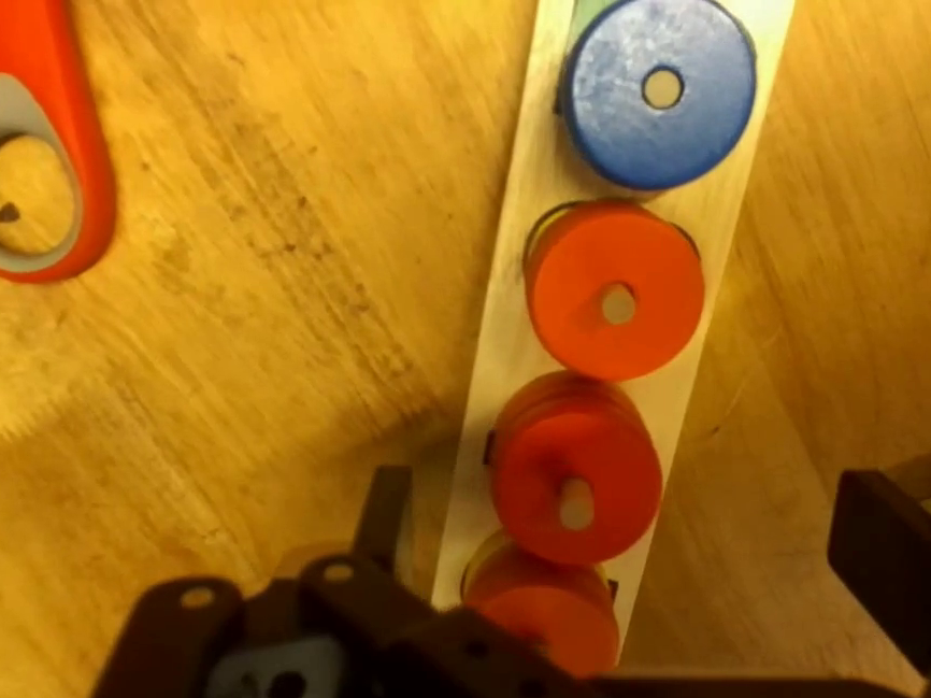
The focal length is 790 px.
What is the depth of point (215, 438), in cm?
21.1
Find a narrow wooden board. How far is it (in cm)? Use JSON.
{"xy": [553, 181], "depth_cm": 17.6}
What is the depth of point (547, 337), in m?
0.166
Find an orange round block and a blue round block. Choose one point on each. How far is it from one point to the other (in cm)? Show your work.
Orange round block: at (615, 270), depth ≈ 16.1 cm
Blue round block: at (648, 146), depth ≈ 15.4 cm
Offset across the image ≈ 2.4 cm
Depth offset = 16.1 - 15.4 = 0.7 cm
Total distance = √(offset across the image² + depth offset²) = √(2.4² + 0.7²) = 2.5 cm
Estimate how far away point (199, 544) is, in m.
0.221
